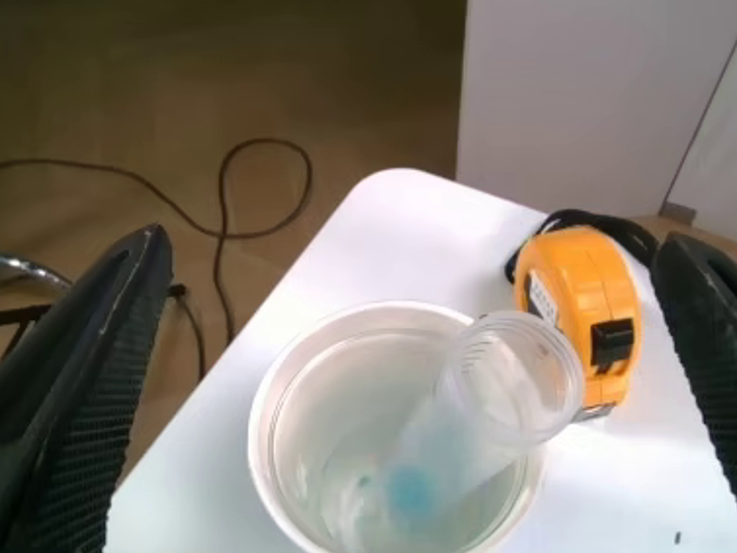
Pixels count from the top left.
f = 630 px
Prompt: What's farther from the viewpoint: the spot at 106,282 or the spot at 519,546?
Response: The spot at 519,546.

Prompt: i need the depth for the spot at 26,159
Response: 1.51 m.

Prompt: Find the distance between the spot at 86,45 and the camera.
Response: 1.76 m.

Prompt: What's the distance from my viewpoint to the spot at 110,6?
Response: 1.86 m.

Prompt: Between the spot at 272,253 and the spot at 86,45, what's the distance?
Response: 0.98 m.

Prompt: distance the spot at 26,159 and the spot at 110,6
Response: 0.64 m.

